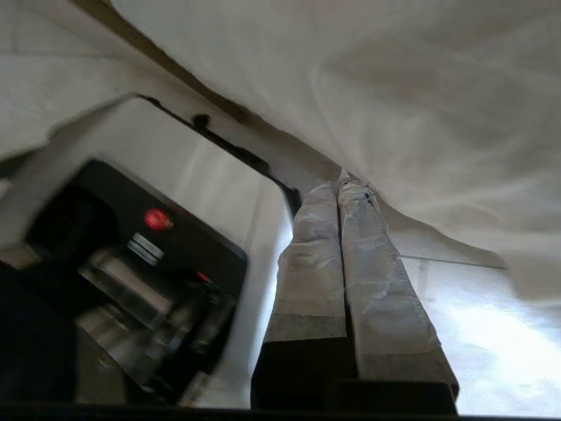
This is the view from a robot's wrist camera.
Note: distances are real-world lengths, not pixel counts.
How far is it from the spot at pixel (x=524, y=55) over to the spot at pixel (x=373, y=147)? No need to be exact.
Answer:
roughly 92mm
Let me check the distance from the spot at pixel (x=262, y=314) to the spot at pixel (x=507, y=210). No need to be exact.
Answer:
Around 327mm, point to point.
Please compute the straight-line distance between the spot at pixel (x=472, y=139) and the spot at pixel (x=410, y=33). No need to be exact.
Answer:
Approximately 67mm.
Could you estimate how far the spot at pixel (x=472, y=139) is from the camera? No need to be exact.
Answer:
194mm from the camera.
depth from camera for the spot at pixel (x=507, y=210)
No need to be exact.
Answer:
It's roughly 203mm from the lens.
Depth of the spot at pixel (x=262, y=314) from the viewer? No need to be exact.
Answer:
463mm, roughly.
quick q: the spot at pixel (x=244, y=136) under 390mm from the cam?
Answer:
No.
